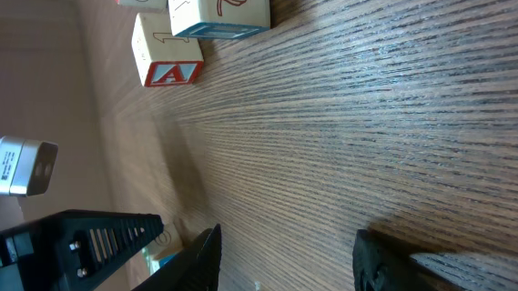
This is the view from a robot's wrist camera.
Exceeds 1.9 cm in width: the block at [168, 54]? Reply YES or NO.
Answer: YES
